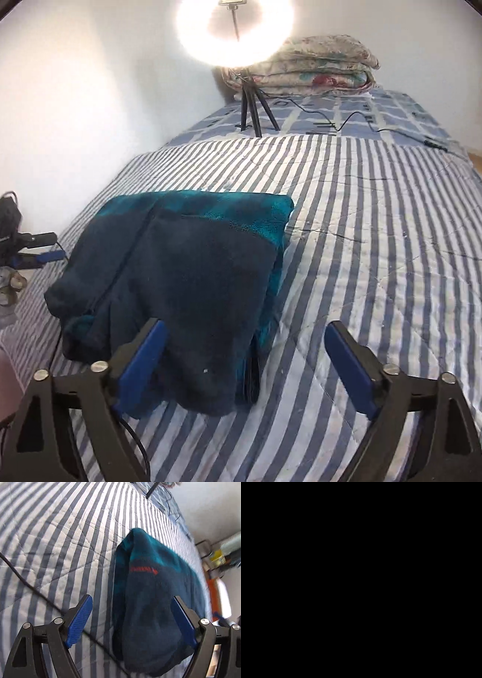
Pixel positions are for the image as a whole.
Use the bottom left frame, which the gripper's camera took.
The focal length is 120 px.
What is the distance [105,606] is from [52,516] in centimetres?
17.1

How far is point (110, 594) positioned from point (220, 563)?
3125 mm

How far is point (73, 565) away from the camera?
0.169 meters

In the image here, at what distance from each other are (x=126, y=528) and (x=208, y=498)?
1.816m

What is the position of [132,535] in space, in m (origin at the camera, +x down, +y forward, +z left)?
(-0.078, 0.203, -0.021)

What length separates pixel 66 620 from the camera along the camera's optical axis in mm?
76

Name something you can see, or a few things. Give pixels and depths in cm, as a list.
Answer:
- rack (234,551): 175.9 cm
- jacket (149,608): 15.9 cm

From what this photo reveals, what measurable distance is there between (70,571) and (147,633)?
13.6 centimetres

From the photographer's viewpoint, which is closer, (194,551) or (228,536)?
(194,551)

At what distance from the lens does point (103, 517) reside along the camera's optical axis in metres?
0.236

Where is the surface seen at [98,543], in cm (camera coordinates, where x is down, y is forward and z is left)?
(-6.4, 20.8, 4.0)

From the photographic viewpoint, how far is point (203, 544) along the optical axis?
197.5 cm

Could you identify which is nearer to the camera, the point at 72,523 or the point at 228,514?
the point at 72,523

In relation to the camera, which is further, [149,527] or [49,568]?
[149,527]

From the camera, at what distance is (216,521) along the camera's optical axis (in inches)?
57.37

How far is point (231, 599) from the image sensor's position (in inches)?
95.83

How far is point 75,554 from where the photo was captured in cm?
17.6

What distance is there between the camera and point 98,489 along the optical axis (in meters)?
0.250
